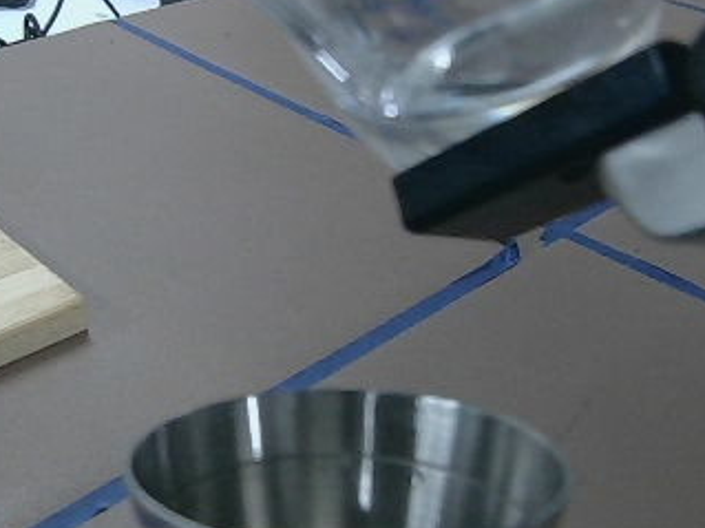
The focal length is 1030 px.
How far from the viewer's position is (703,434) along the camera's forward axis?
16.61 inches

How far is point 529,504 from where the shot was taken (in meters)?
0.120

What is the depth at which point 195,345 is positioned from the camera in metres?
0.439

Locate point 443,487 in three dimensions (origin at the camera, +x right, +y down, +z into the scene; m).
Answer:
(0.011, 0.028, 0.132)

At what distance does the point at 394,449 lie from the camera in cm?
13.5

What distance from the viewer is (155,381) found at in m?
0.418

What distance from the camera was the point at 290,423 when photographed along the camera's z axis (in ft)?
0.440

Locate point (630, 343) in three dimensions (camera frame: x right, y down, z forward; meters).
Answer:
(0.122, 0.035, 0.469)

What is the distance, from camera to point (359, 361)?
0.440 m

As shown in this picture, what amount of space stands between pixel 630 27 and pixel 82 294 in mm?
386

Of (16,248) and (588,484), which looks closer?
(588,484)

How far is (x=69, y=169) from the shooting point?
0.564 metres

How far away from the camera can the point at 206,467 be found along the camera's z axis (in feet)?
0.421

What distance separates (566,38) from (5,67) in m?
0.629

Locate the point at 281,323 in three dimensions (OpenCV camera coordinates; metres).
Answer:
(-0.032, 0.027, 0.459)

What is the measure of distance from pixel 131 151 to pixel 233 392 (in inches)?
8.80

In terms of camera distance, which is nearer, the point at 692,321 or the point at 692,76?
the point at 692,76

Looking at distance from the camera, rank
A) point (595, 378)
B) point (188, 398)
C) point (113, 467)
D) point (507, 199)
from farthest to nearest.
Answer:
point (595, 378) → point (188, 398) → point (113, 467) → point (507, 199)

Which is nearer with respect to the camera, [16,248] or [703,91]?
[703,91]

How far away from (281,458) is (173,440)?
1.7 centimetres

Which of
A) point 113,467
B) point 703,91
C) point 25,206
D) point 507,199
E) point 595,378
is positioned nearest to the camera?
point 703,91

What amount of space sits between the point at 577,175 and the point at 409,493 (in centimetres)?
4.7

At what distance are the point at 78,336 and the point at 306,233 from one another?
0.457 feet
